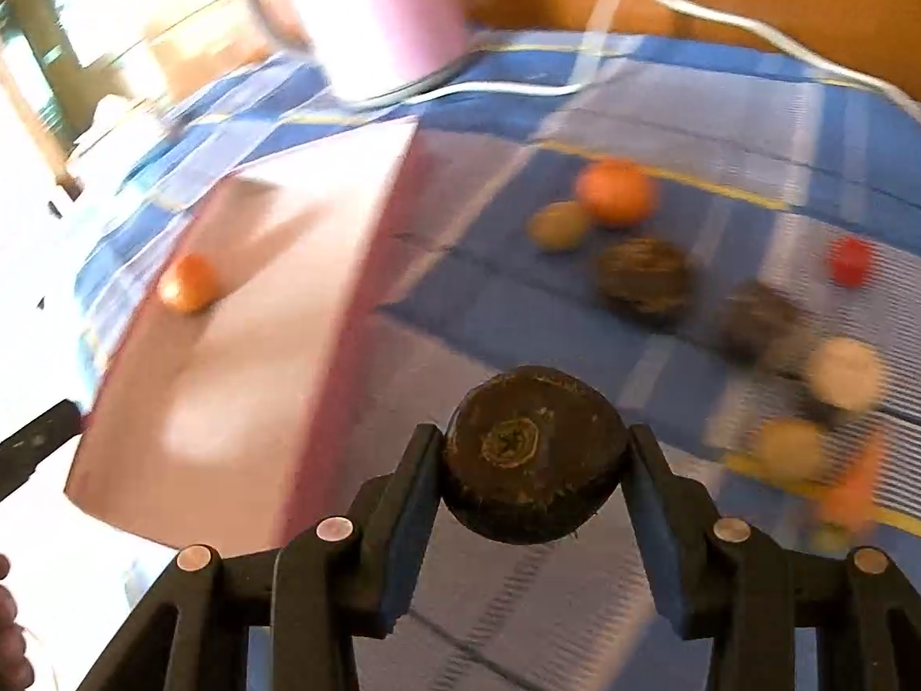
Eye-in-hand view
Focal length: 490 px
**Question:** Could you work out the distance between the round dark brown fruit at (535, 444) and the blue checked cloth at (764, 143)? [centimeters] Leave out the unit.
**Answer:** 28.3

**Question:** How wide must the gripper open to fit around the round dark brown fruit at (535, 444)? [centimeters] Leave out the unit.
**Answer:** 3.9

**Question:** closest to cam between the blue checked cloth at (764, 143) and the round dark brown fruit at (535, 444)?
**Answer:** round dark brown fruit

